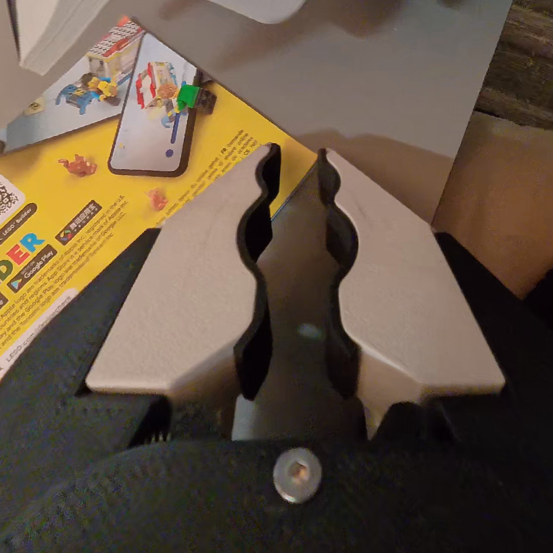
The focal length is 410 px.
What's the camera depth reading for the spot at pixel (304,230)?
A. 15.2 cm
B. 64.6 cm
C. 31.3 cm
A.
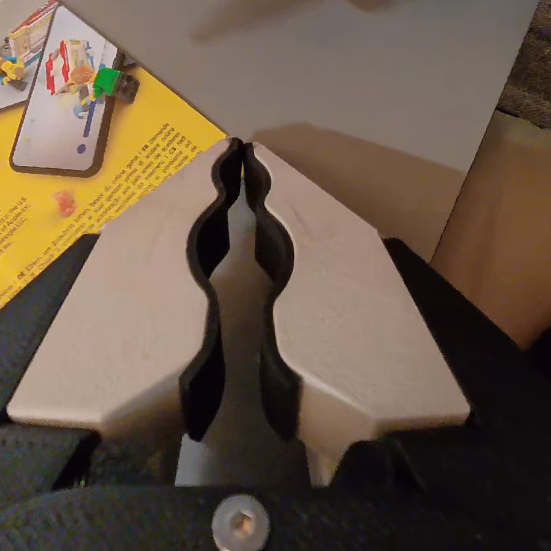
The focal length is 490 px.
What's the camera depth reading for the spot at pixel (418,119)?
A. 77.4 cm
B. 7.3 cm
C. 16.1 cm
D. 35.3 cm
C.
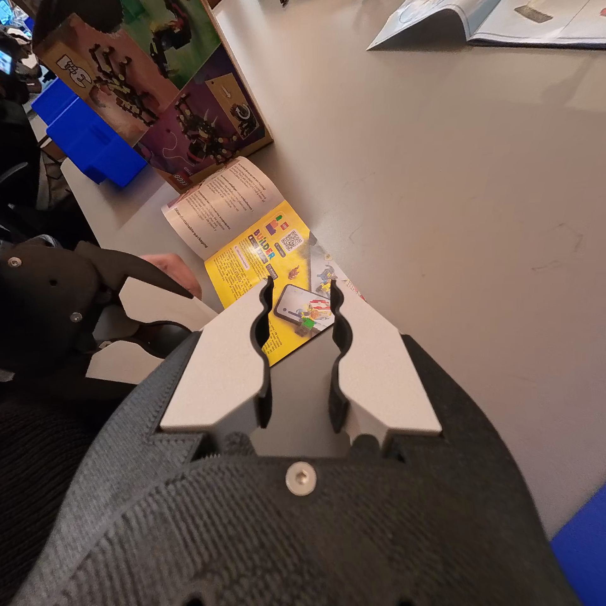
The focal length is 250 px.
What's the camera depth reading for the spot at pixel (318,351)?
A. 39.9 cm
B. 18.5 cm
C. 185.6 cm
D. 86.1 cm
B.
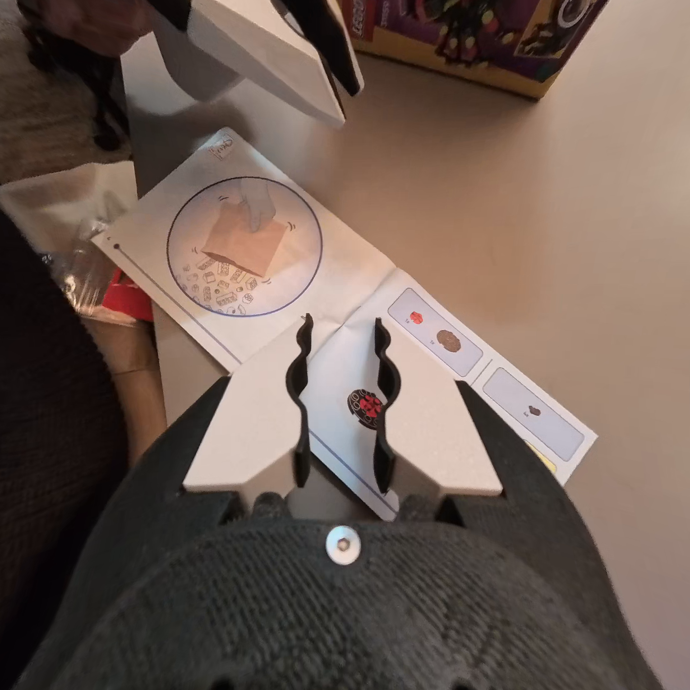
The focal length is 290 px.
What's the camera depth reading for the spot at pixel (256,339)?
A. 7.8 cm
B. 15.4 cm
B.
